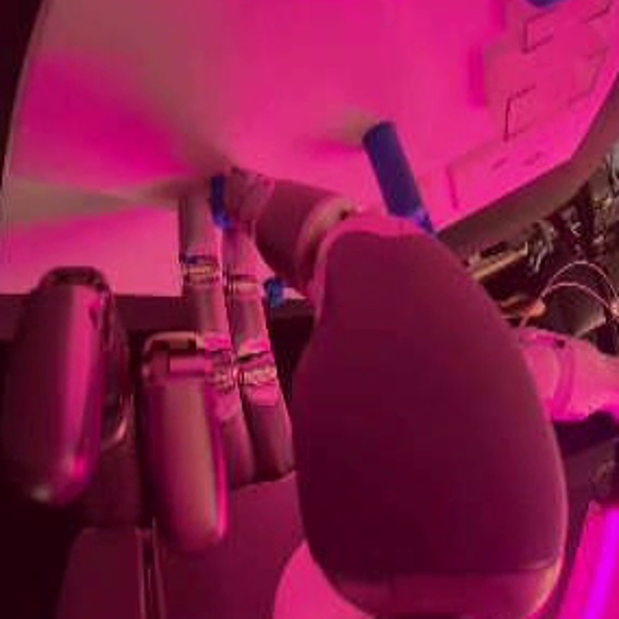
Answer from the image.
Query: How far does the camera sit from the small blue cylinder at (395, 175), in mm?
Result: 118 mm
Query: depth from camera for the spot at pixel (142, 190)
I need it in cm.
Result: 11.2 cm
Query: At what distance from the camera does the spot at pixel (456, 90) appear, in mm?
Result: 124 mm
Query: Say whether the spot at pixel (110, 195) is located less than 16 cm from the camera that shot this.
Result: yes
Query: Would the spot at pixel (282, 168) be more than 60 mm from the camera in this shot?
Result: yes
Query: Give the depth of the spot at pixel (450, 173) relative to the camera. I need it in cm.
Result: 20.9 cm
